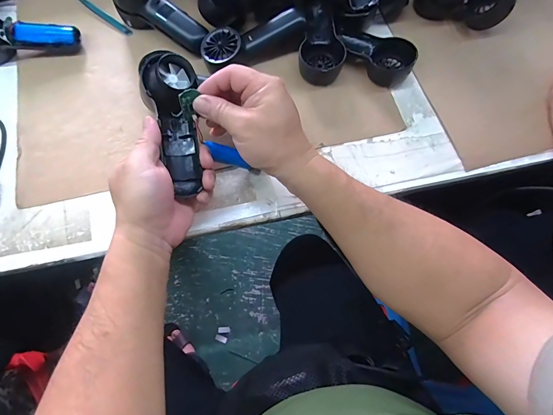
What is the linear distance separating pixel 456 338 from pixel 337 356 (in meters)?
0.145

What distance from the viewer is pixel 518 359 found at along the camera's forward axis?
0.260m

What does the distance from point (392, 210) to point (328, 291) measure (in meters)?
0.238

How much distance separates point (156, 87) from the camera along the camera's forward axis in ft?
1.076

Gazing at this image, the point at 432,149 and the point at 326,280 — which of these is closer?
the point at 432,149

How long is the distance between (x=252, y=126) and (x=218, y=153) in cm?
8.6

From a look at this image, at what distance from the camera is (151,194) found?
0.289 m

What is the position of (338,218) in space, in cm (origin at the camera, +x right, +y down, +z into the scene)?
(6.3, 1.1, 33.3)

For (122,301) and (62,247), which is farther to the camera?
(62,247)

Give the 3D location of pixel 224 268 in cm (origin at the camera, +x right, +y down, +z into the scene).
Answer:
(-17.9, 21.0, 109.0)

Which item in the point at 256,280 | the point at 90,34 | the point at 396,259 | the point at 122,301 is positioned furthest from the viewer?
the point at 256,280

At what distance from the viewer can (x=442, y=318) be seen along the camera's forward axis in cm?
31.7

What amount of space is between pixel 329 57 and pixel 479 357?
393 millimetres

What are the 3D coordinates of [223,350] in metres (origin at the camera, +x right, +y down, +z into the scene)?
(-0.167, 0.451, 1.001)

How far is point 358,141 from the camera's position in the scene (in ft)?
1.418

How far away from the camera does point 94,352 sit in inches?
9.52

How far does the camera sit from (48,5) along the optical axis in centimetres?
47.5

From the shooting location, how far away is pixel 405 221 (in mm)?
317

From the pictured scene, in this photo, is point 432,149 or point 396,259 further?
point 432,149

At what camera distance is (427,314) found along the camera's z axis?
324 mm

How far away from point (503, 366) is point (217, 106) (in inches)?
13.14

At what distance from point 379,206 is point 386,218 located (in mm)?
14

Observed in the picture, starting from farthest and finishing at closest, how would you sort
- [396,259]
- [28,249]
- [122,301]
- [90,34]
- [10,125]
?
[90,34] → [10,125] → [28,249] → [396,259] → [122,301]
